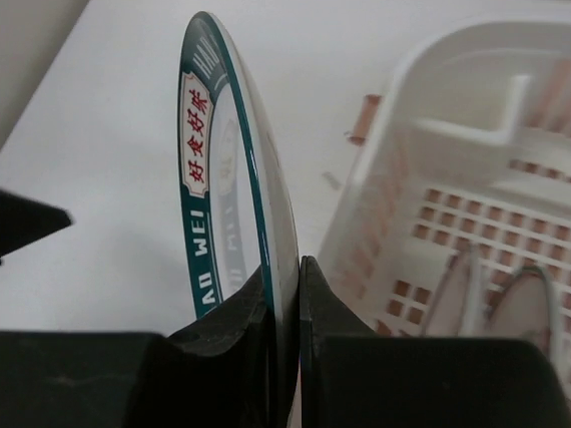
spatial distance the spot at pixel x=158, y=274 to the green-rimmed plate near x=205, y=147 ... 0.318 metres.
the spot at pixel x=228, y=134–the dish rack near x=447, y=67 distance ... 0.209 metres.
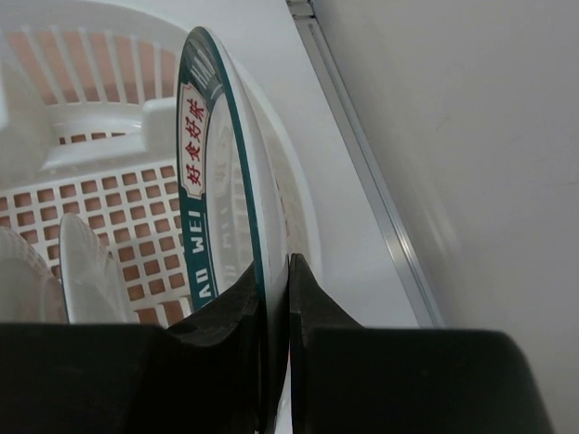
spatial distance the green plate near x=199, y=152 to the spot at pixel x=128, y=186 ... 0.233 metres.
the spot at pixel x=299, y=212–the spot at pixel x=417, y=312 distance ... 0.283 metres.
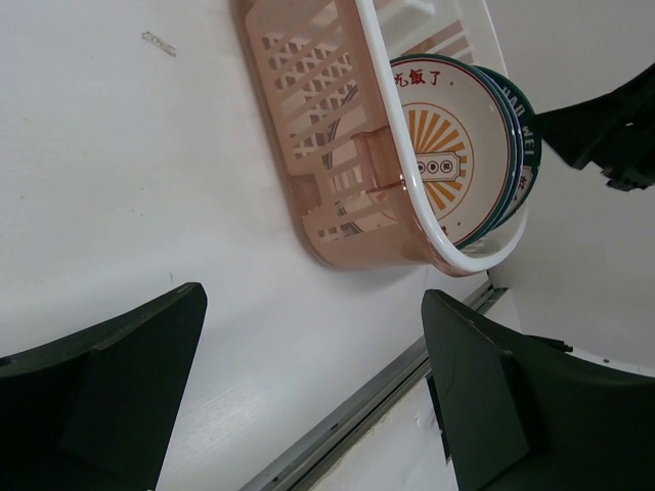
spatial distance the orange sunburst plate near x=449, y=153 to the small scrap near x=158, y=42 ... 0.284 metres.
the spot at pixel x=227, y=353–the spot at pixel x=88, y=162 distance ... 0.184 metres.
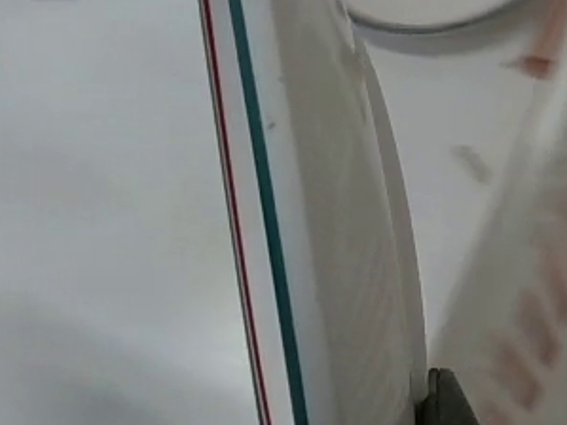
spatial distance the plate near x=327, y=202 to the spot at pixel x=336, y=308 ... 0.014 metres.
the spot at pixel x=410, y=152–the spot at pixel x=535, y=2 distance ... 0.122 metres.
